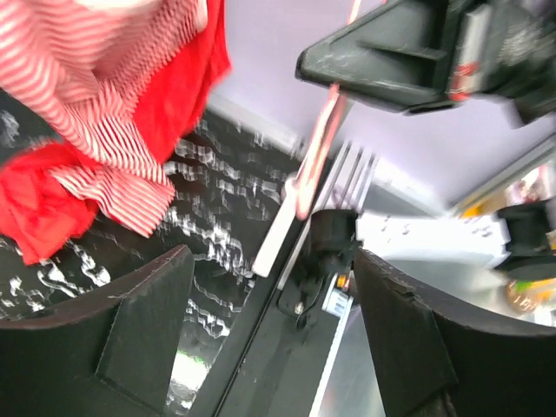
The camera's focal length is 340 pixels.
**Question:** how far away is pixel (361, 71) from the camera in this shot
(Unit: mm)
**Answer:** 195

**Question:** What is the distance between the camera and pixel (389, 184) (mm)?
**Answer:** 751

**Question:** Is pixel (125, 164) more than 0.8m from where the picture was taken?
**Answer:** no

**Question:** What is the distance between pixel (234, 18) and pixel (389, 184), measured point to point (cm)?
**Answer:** 46.8

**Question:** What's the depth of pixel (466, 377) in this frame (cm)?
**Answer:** 6.2

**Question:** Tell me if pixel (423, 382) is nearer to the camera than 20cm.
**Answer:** yes

